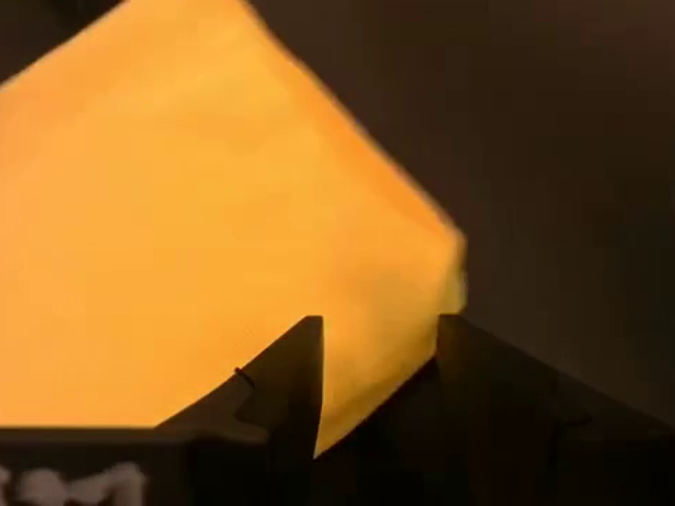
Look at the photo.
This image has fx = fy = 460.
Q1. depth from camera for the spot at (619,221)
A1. 133 mm

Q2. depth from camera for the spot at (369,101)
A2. 167 mm

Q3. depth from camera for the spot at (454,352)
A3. 92 mm

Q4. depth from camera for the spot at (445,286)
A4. 135 mm

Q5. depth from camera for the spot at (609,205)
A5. 135 mm

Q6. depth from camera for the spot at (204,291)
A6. 149 mm

